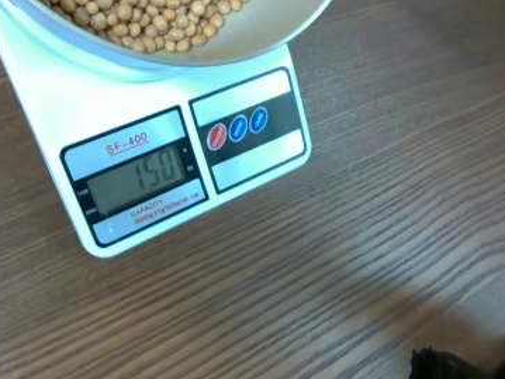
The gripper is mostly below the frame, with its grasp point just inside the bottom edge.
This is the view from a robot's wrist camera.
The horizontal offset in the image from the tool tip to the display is 1.7 in to the left.
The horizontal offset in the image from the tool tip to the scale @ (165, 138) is 1.0 in to the left.
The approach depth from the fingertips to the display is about 5.9 in.
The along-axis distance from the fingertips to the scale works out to 6.5 in.
